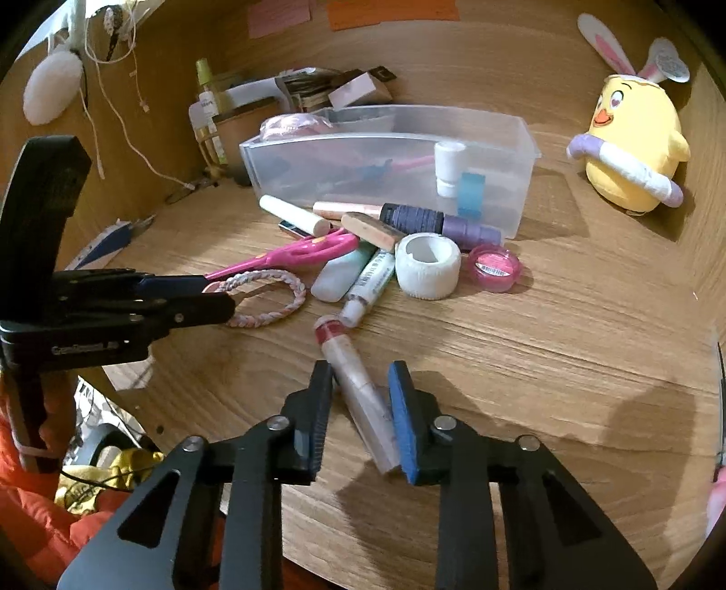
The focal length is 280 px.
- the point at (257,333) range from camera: 16 cm
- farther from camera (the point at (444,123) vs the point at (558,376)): The point at (444,123)
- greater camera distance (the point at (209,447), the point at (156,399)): The point at (156,399)
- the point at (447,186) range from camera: 18 cm
